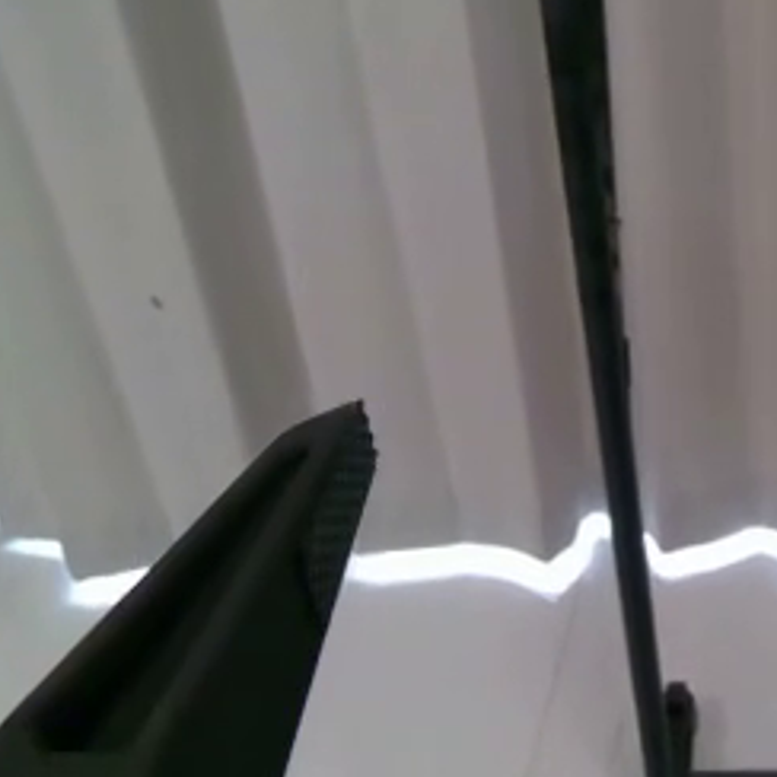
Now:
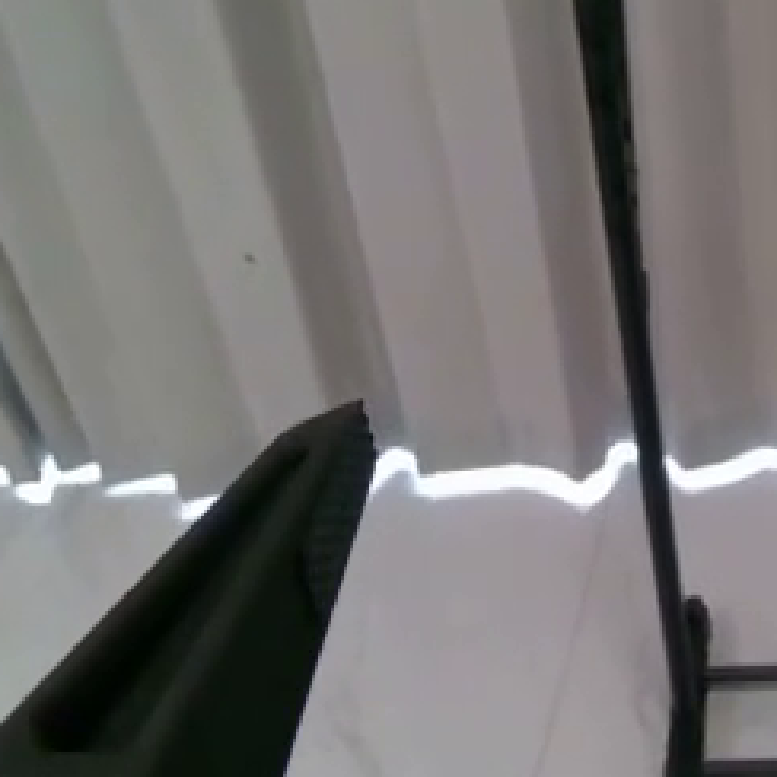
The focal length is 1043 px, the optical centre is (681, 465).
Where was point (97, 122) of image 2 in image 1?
[4, 130]
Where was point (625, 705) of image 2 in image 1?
out of view
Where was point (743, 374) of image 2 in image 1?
[734, 422]
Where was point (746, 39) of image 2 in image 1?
[746, 53]
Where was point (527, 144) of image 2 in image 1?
[495, 166]
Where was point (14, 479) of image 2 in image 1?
out of view
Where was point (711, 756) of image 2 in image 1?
out of view
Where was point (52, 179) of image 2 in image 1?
out of view
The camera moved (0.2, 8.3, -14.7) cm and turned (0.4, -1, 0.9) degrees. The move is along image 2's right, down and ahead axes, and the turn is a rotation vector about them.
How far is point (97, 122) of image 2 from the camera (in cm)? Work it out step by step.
Same point in image 1: (4, 130)
Lens distortion: too large to triangulate
Depth ≈ 129.7 cm
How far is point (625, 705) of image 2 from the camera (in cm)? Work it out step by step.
Same point in image 1: out of view, so can't triangulate
Depth ≈ 113.6 cm
